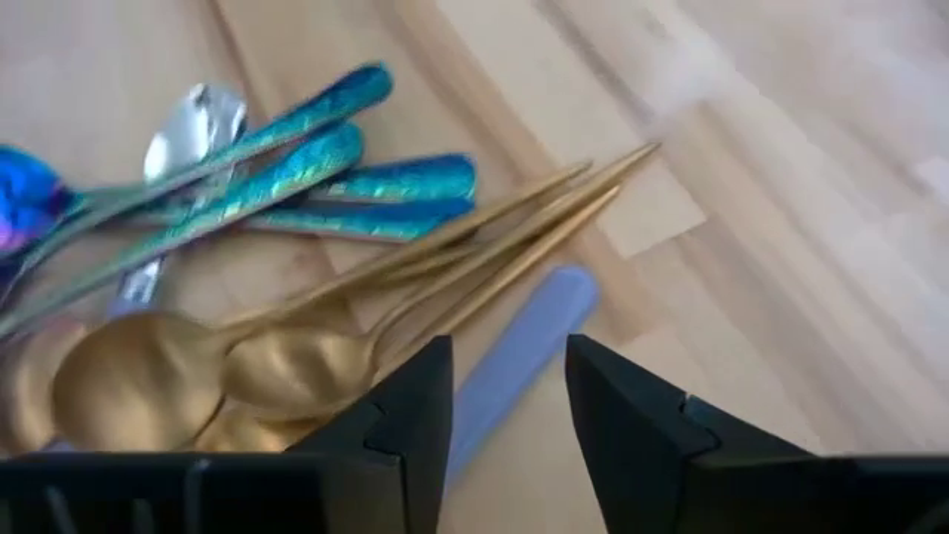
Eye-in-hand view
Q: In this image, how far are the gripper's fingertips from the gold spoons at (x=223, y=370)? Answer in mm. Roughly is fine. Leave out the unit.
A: 81
